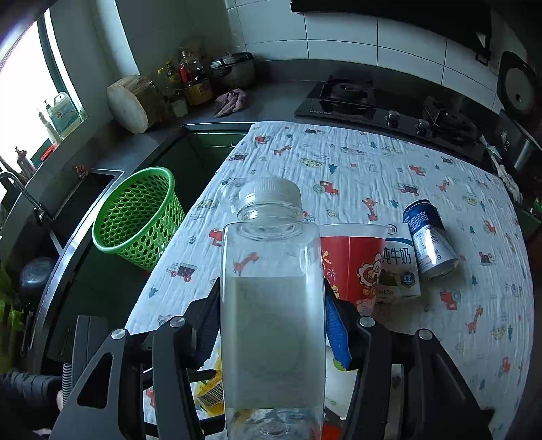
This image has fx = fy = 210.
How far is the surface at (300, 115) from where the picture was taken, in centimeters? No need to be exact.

About 57 centimeters from the camera.

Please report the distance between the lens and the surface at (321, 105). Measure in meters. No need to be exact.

About 0.60 meters.

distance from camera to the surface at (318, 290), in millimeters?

99 millimeters.

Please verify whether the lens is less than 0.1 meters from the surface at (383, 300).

nope

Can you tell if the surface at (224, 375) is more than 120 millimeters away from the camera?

nope

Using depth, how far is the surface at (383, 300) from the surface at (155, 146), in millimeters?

Around 792 millimeters, point to point.

